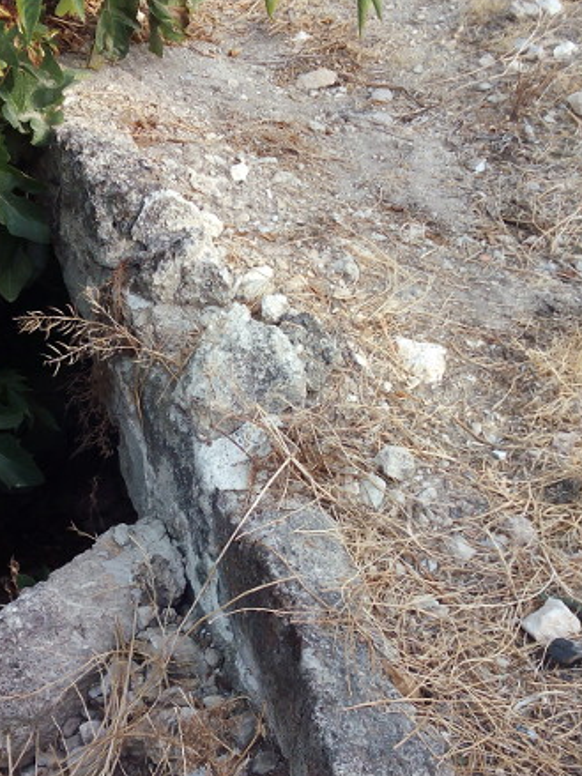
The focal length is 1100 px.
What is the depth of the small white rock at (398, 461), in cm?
224.8
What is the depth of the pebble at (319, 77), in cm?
322.1
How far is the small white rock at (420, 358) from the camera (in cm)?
244.8
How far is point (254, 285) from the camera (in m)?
2.47
